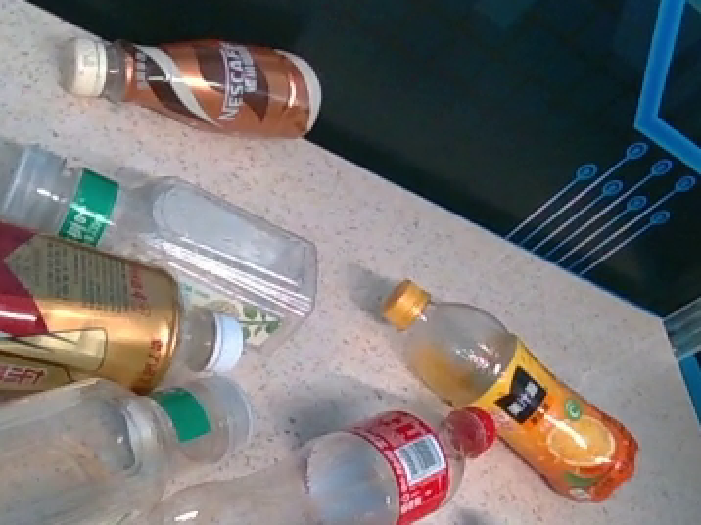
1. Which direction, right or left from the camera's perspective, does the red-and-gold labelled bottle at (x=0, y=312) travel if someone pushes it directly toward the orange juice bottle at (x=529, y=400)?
Right
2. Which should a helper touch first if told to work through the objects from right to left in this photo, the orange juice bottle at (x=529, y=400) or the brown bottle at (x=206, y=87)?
The orange juice bottle
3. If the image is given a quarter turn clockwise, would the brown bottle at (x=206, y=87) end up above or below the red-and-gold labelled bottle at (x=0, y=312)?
Below
